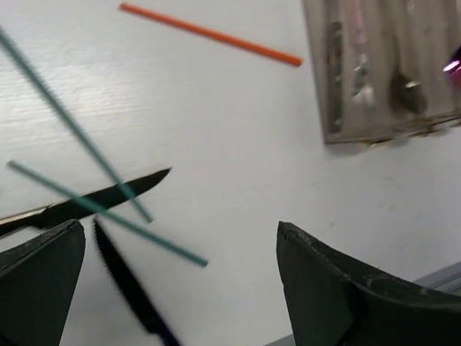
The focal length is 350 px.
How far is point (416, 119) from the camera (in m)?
0.403
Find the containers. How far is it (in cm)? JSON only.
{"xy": [330, 109], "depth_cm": 37.1}
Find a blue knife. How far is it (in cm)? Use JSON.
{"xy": [136, 301], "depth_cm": 30.4}
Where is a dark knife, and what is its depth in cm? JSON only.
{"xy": [92, 200], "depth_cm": 28.4}
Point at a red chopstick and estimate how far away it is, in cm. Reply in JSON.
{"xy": [211, 34], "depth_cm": 31.6}
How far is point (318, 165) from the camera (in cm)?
37.6
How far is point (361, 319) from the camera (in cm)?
7.4
